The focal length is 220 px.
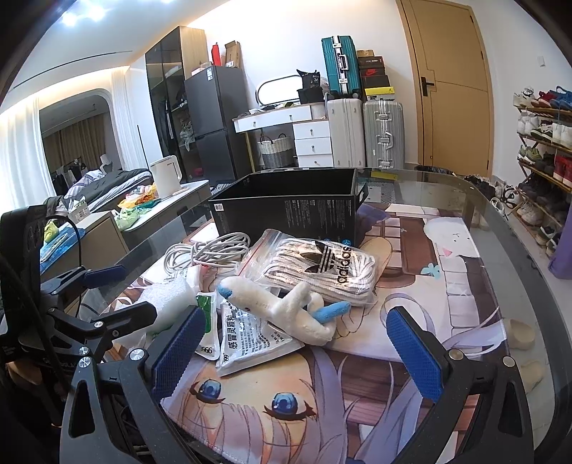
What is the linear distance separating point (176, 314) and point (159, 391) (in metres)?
0.117

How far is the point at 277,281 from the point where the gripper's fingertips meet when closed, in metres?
0.050

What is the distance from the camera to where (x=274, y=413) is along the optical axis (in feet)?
0.368

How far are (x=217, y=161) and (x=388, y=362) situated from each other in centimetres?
256.7

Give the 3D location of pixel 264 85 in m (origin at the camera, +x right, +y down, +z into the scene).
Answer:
(-0.365, -1.831, 1.966)

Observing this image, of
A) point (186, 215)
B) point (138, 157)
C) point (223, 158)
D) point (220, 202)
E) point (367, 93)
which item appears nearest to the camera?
point (220, 202)

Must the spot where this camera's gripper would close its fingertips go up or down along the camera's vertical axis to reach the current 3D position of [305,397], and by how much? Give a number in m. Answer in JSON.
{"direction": "down", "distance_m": 0.063}

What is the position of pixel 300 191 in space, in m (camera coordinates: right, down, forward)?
(0.005, -0.085, 0.328)

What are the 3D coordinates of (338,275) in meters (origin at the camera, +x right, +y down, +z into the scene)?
(0.034, 0.024, 0.179)

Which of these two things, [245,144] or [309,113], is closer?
[309,113]

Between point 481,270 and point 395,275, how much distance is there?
113mm

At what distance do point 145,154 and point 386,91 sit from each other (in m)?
3.381

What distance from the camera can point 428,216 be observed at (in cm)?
30.3

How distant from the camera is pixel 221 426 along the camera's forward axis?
0.336 feet

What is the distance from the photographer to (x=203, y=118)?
201.1cm

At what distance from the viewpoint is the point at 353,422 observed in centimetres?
10.0

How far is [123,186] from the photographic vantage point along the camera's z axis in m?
1.398

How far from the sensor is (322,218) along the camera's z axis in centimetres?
22.4

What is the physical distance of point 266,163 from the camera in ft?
7.122

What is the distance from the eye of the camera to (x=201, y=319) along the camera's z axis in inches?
4.04

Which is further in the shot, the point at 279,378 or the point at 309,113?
the point at 309,113

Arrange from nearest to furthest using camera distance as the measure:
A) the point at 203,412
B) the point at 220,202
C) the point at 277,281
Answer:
the point at 203,412, the point at 277,281, the point at 220,202

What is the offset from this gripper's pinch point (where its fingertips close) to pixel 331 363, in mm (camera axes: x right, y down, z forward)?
(23, 47, 12)

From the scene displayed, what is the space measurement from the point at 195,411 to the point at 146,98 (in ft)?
11.983

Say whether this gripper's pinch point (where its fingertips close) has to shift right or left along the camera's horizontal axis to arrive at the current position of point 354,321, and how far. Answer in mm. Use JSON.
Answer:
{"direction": "right", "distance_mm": 47}

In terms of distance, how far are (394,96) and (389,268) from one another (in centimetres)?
193.2

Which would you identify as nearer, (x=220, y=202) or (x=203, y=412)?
(x=203, y=412)
